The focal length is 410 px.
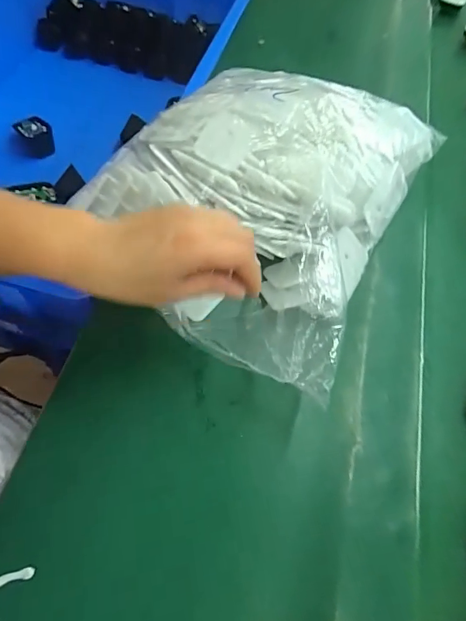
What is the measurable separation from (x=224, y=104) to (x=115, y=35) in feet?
1.557

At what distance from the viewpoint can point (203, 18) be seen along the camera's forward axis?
71.3 cm

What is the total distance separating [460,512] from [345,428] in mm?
104

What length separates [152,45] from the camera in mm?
713

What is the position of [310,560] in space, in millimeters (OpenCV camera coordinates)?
(56, 180, 299)

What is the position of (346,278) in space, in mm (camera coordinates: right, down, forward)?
(103, -29, 378)

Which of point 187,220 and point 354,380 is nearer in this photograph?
point 187,220

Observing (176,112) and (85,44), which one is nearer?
(176,112)

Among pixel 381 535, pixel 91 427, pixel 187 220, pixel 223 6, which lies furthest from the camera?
pixel 223 6

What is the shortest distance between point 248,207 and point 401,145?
0.161m

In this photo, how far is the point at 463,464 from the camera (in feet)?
1.103

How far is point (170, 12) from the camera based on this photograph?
0.718 meters

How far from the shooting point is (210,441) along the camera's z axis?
0.339 meters

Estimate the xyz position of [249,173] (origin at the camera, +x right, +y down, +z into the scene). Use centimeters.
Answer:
(1.5, -12.4, 37.5)

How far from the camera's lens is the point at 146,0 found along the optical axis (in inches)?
27.82

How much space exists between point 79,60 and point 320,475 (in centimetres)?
77.7

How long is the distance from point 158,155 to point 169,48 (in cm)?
46.1

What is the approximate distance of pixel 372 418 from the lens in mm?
342

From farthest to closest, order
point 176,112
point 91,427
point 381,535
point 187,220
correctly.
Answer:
point 176,112 → point 91,427 → point 381,535 → point 187,220

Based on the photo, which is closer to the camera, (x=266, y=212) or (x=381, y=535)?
(x=381, y=535)

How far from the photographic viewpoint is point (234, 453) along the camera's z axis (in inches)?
13.22

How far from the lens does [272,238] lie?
0.369 metres

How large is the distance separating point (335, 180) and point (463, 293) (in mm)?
178
